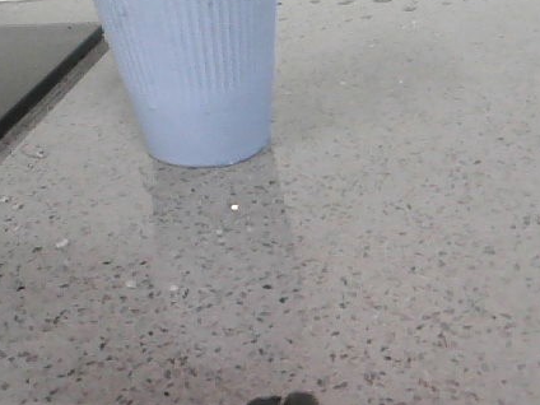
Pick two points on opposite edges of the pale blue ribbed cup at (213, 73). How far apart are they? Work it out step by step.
Real size ≈ 6.2 cm
Edge pixels: (120, 73), (273, 73)
Size in the image = 273 - 120 = 153 px
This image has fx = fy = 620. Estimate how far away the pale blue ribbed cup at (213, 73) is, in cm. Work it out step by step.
Distance from the camera = focal length × real size / size in the image = 620 × 6.2 / 153 = 25.1 cm
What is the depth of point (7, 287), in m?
0.211
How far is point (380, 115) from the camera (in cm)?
30.3
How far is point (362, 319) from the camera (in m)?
0.187
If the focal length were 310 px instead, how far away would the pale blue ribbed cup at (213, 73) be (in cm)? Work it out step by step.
Distance from the camera = focal length × real size / size in the image = 310 × 6.2 / 153 = 12.6 cm
